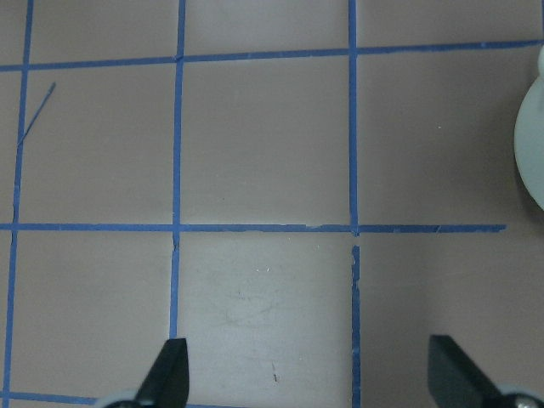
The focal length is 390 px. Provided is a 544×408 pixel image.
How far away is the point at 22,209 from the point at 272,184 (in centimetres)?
35.5

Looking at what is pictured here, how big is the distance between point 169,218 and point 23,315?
0.252 meters

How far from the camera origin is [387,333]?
48.8cm

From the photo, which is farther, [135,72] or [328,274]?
[135,72]

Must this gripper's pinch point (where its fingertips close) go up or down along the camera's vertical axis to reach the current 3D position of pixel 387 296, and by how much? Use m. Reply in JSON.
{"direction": "down", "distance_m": 0.057}

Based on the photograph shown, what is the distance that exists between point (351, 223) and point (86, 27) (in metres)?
0.456

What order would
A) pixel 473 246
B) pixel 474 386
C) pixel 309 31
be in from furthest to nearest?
1. pixel 309 31
2. pixel 473 246
3. pixel 474 386

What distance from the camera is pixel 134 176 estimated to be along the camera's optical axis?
535mm

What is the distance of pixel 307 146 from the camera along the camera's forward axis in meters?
0.508

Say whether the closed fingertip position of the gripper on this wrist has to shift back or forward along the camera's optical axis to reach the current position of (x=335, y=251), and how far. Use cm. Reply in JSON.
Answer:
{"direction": "forward", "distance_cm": 33.7}

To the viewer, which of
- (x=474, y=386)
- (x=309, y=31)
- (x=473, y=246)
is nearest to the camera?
(x=474, y=386)

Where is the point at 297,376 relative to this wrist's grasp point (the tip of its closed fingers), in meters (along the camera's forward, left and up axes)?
(0.335, -0.016, -0.160)

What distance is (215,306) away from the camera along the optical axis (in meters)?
0.513

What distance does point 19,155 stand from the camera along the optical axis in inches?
21.67

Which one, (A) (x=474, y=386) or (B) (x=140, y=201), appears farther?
(B) (x=140, y=201)

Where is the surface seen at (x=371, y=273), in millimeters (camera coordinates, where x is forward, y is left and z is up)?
(492, -120, -88)

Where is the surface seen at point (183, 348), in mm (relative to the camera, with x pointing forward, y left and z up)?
(141, 33, -52)

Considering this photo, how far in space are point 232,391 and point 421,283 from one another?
0.275m

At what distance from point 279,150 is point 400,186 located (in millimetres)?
161

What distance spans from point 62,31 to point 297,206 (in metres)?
0.416

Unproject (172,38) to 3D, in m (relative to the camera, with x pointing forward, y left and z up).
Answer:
(0.534, 0.140, 0.224)

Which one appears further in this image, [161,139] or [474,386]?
[161,139]

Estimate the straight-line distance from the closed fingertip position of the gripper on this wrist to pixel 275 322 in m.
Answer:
0.355

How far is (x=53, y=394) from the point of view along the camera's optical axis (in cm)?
51.6

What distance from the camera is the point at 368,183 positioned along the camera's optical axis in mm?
498

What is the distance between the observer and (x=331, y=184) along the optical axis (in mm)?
502

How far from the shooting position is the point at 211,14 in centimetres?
52.9
